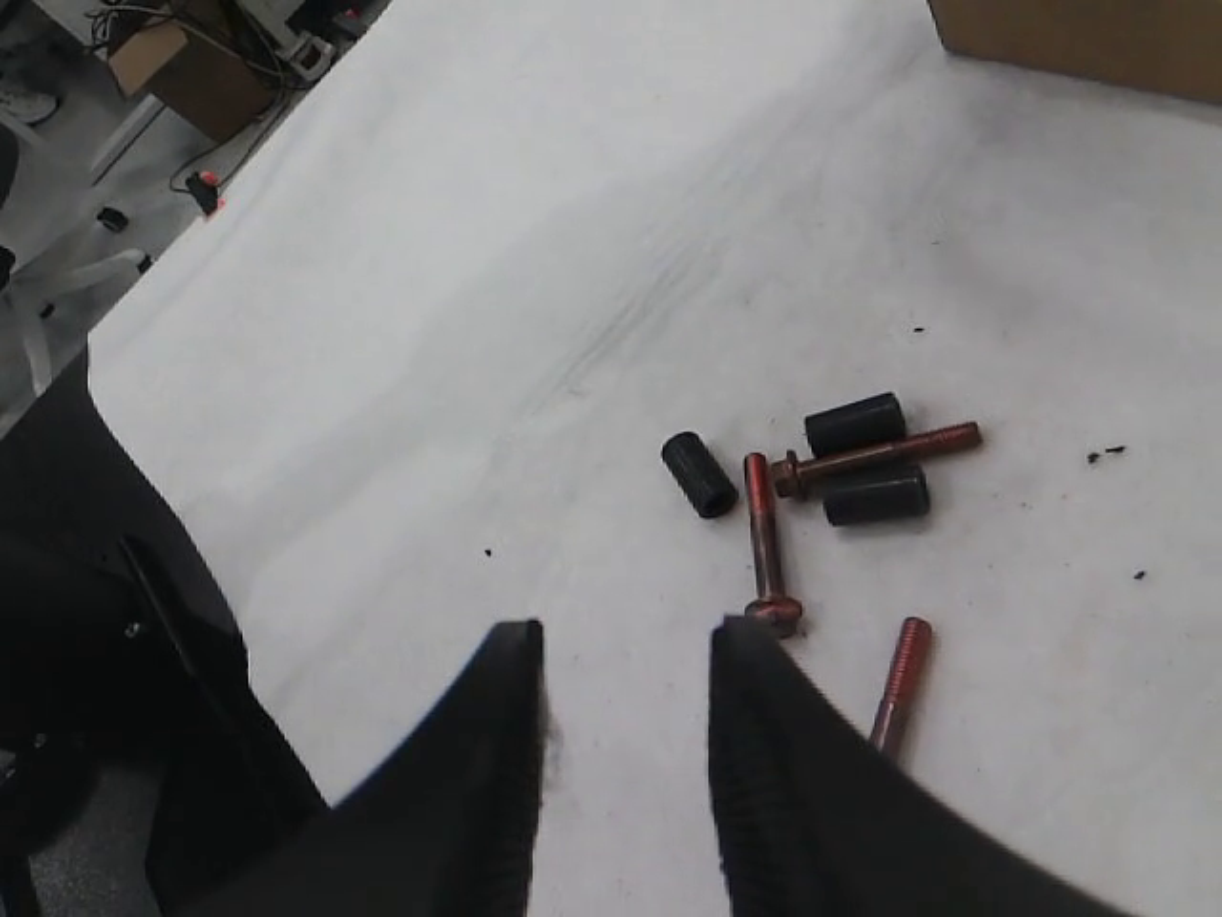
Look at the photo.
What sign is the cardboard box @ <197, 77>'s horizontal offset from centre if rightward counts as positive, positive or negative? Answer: Negative.
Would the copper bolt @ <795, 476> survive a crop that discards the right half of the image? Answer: No.
